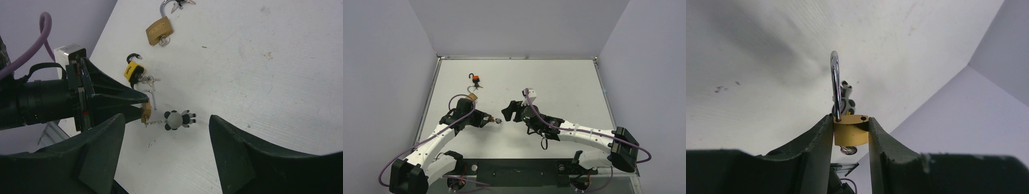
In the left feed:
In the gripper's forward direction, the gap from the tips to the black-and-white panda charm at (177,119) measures 70 mm.
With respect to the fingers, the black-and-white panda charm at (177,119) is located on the right.
